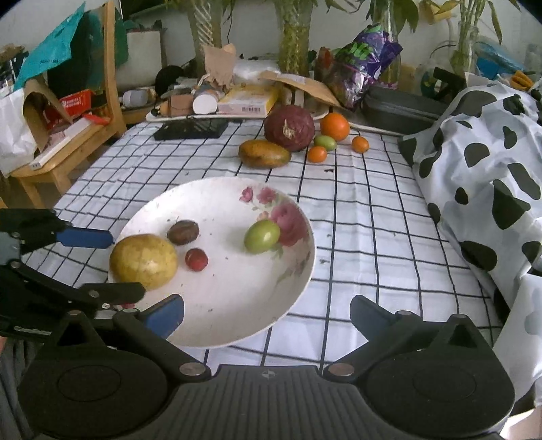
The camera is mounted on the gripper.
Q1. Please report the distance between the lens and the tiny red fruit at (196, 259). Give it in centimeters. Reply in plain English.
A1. The range from the camera to the tiny red fruit at (196, 259) is 23.2 cm.

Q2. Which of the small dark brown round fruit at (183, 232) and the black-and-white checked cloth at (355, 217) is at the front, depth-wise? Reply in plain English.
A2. Of the black-and-white checked cloth at (355, 217) and the small dark brown round fruit at (183, 232), the one nearer the lens is the small dark brown round fruit.

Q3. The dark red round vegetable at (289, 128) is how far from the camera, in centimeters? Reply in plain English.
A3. The distance between the lens and the dark red round vegetable at (289, 128) is 34.3 cm.

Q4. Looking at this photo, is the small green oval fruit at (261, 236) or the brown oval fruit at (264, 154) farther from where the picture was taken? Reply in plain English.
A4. Between the small green oval fruit at (261, 236) and the brown oval fruit at (264, 154), the more distant from the lens is the brown oval fruit.

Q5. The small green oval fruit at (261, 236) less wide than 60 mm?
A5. yes

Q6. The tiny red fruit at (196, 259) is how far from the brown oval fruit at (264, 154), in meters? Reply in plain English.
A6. Measured in 3D, the distance from the brown oval fruit at (264, 154) to the tiny red fruit at (196, 259) is 0.182 m.

